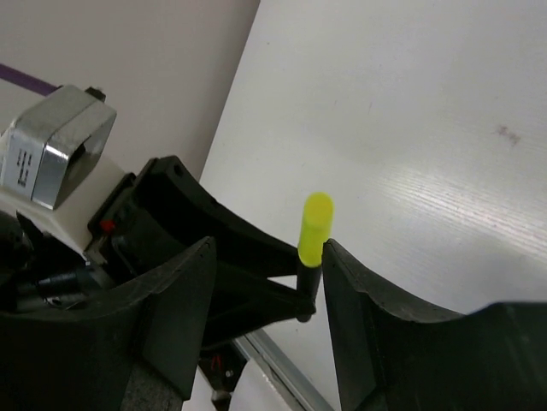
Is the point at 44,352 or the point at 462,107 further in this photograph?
the point at 462,107

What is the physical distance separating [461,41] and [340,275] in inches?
15.59

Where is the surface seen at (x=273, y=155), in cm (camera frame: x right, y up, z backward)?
(-1.4, 8.4, -59.1)

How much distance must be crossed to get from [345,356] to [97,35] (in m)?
0.698

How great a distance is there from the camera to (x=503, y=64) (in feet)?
1.135

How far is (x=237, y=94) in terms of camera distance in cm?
70.4

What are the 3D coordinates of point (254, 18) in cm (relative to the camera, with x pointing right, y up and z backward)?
(-6.0, 41.0, -74.1)

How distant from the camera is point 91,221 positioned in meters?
0.165

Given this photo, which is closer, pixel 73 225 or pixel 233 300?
pixel 73 225

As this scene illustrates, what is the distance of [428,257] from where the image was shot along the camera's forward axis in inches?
14.70

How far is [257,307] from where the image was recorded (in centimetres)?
20.2

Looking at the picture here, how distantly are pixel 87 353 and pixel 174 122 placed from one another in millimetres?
736

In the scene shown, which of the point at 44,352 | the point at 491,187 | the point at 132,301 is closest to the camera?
the point at 44,352

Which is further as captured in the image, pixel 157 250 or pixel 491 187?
pixel 491 187

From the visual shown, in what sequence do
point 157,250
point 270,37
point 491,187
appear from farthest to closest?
point 270,37, point 491,187, point 157,250

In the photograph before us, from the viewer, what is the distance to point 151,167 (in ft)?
0.652

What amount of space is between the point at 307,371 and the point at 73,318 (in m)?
0.473

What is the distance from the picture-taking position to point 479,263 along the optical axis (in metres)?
0.336

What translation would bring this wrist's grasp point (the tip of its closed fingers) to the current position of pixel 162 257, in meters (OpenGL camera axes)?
(-0.054, -0.008, -0.020)

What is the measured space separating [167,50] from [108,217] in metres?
0.610

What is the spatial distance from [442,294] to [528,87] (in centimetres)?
22.6

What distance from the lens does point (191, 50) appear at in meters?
0.695

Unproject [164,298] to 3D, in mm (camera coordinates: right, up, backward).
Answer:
(-30, -25, -86)

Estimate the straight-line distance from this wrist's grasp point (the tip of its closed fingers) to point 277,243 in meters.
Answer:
0.072

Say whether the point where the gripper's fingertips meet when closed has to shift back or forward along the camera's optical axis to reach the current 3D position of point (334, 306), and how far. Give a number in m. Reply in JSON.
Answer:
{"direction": "back", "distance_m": 0.036}

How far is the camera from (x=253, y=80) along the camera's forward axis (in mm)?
668

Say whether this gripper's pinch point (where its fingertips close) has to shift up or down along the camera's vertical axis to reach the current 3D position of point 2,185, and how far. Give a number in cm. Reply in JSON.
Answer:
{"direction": "up", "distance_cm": 2.6}
